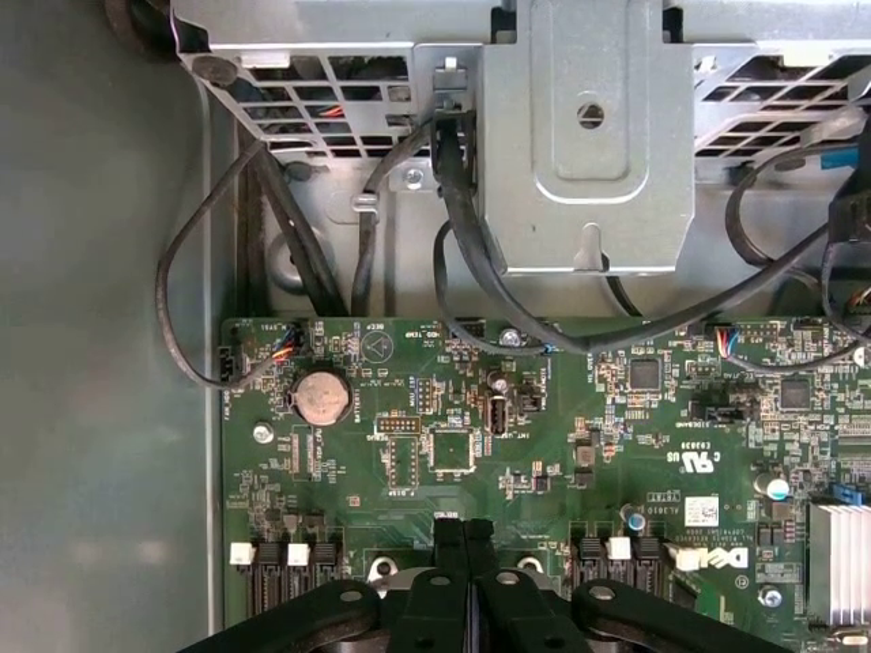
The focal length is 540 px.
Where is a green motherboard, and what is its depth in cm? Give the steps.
Position in the image: (385, 427)
Edges: (224, 464), (860, 492)
Size in the image = √((860 − 224)² + (492 − 464)²) = 637 px
Real size ≈ 24.1 cm
Depth = focal length × real size ÷ size in the image = 540 × 24.1 ÷ 637 = 20.4 cm
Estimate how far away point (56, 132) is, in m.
0.123
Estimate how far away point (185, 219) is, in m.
0.184
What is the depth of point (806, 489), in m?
0.206
